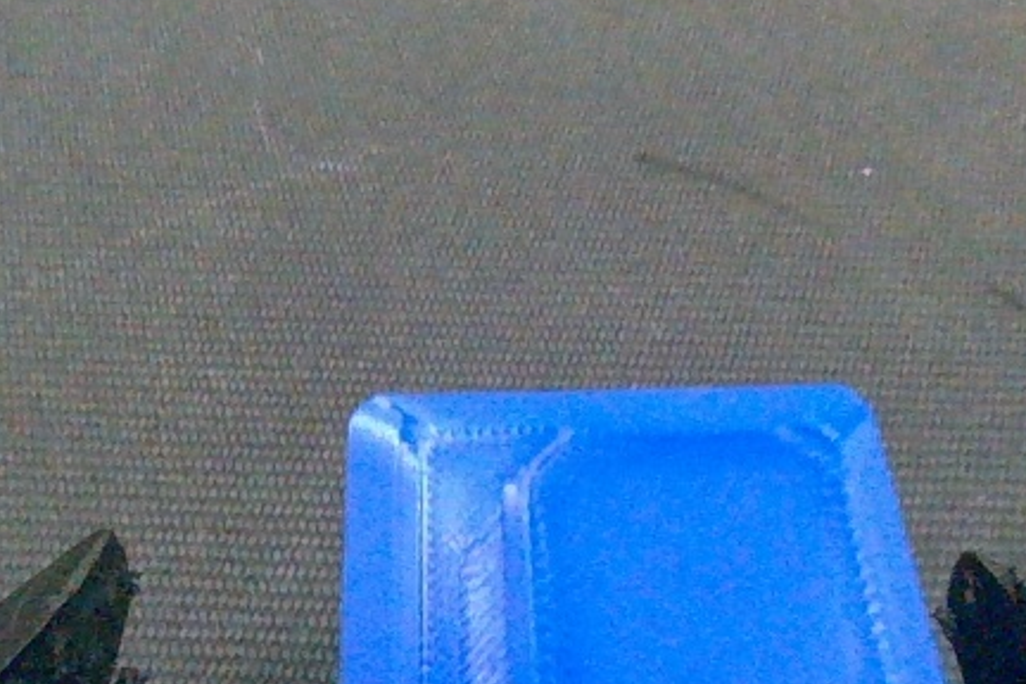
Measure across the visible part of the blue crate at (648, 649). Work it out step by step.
True size ≈ 4.2 cm
Opposite edges: (343, 649), (934, 649)
Size in pixels = 934 − 343 = 591 px
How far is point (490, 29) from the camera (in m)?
0.21
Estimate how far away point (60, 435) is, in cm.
15.4
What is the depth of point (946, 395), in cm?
15.8
